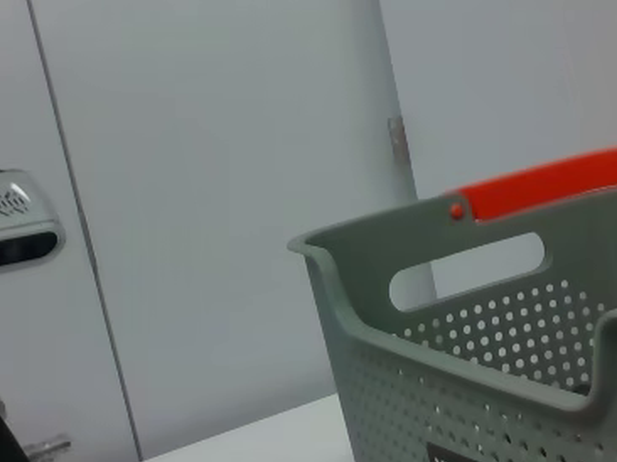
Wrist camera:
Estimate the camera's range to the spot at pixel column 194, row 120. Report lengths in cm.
The spot at pixel column 194, row 120 sits about 87.7 cm away.
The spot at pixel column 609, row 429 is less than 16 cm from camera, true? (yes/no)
No.
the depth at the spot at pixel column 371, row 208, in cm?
About 94.8 cm from the camera.
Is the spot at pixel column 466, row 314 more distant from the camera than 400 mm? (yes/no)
Yes.
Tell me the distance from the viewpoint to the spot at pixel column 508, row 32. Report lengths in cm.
Maybe 77.9 cm.
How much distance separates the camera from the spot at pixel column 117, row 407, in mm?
About 874 mm from the camera.
